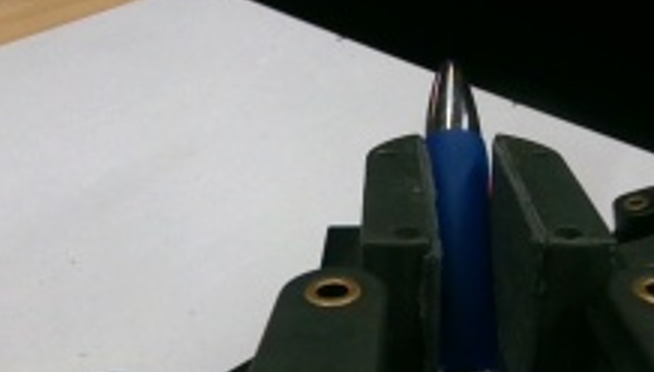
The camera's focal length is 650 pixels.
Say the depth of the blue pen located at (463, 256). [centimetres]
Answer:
9.0 cm.
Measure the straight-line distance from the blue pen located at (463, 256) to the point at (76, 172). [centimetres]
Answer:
25.0 cm.
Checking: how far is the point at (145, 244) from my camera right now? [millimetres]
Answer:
270 mm.
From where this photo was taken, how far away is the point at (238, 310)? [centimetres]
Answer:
24.4 cm.
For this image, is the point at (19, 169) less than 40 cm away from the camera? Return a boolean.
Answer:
True
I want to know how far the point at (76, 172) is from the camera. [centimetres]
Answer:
30.4 cm.
